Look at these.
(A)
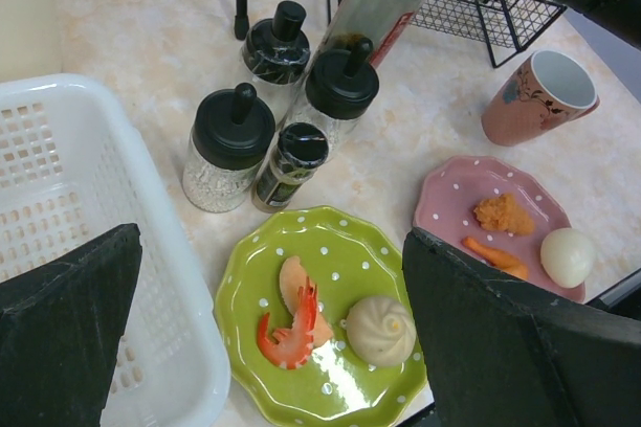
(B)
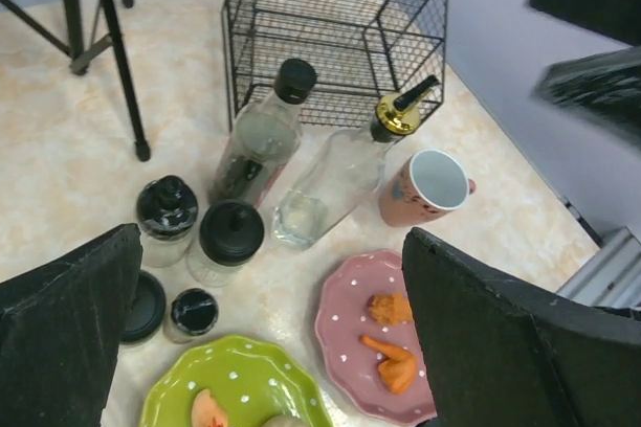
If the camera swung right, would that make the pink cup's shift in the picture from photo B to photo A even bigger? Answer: No
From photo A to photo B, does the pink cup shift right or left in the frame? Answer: Left
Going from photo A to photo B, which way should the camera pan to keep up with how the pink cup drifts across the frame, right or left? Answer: Left
